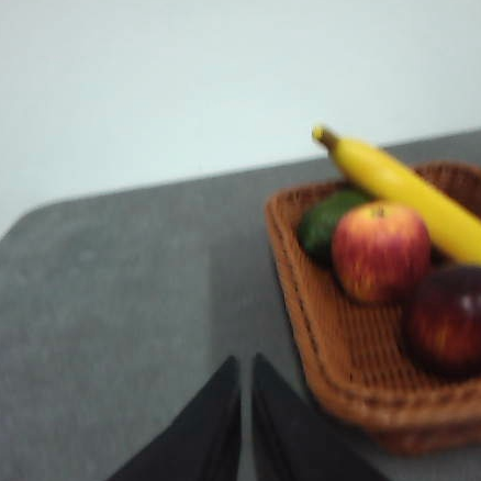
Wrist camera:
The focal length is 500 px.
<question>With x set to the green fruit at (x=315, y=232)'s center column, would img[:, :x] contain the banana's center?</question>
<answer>no</answer>
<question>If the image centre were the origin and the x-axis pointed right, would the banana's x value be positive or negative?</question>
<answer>positive</answer>
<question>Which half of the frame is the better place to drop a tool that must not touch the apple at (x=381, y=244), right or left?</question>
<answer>left</answer>
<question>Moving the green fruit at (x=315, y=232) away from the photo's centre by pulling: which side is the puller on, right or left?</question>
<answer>right</answer>
